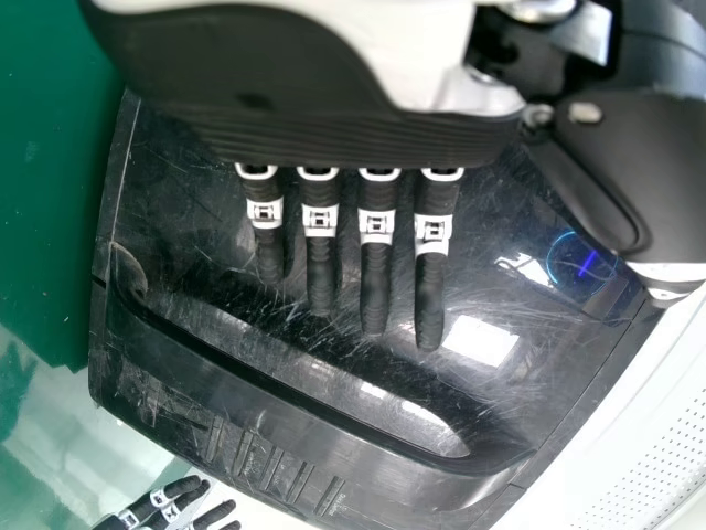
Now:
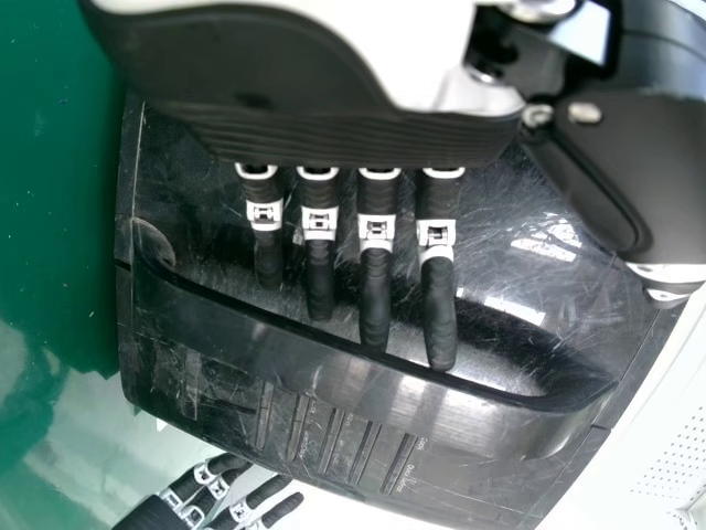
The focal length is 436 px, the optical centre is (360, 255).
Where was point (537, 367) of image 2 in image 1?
[462, 428]
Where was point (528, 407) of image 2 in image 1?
[442, 469]
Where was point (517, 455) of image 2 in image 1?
[430, 506]
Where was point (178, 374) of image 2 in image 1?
[140, 386]
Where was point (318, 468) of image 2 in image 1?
[259, 485]
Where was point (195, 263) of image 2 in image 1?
[165, 293]
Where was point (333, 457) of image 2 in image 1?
[274, 478]
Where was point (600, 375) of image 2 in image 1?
[520, 443]
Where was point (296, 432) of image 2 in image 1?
[242, 452]
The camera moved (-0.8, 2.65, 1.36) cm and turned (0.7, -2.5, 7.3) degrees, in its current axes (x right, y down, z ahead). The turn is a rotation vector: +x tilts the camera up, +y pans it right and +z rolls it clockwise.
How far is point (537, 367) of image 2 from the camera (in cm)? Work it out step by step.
Match in image 1: (462, 428)
Lens distortion: too large to triangulate
Estimated depth ≈ 15.2 cm
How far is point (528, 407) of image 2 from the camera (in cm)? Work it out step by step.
Match in image 1: (442, 469)
Lens distortion: too large to triangulate
Estimated depth ≈ 12.6 cm
